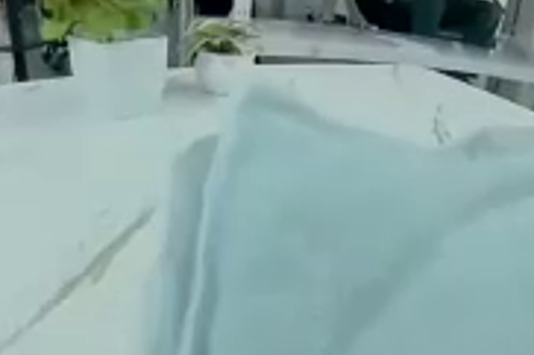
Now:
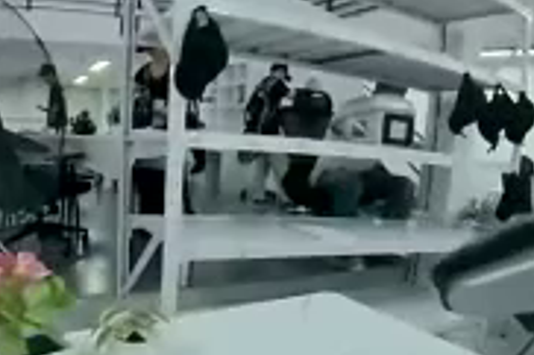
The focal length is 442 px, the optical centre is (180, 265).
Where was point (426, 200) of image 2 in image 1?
[513, 26]
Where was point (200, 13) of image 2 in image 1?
out of view
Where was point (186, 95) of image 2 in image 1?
out of view
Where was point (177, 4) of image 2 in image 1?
out of view
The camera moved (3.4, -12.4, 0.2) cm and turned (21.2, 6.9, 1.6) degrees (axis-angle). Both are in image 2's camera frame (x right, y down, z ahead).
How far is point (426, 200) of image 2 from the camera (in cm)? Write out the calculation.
Same point in image 1: (513, 26)
Lens distortion: too large to triangulate
Estimated depth ≈ 260.1 cm
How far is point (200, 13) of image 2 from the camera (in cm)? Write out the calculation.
Same point in image 1: out of view, so can't triangulate
Estimated depth ≈ 120.4 cm
